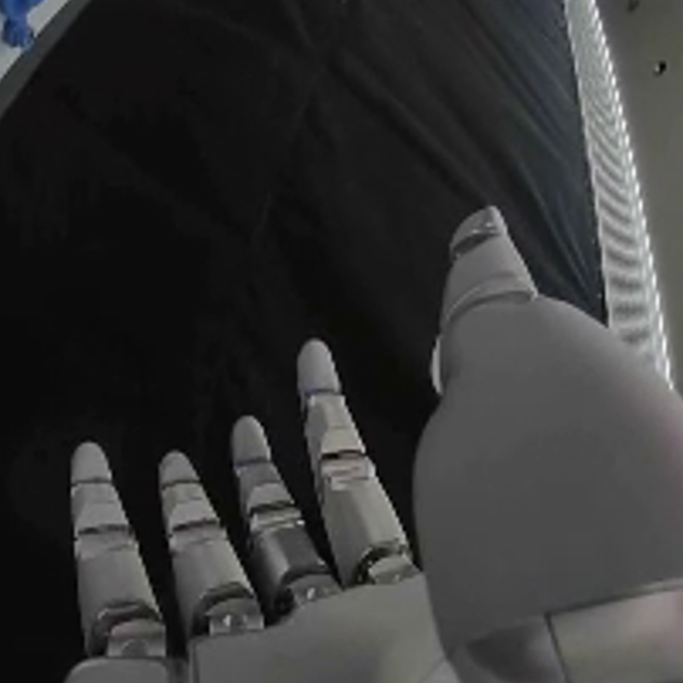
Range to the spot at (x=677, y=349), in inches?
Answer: I'd estimate 52.6 inches.
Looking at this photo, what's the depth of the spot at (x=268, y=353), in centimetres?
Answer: The camera is 69.1 centimetres from the spot at (x=268, y=353).
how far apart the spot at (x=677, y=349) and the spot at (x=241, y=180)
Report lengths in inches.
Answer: Roughly 59.8 inches in a straight line.
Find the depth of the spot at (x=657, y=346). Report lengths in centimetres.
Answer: 134.5 centimetres, roughly.
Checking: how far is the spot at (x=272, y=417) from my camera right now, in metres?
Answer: It's roughly 0.655 metres from the lens.
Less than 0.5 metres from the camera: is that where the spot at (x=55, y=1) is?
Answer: yes
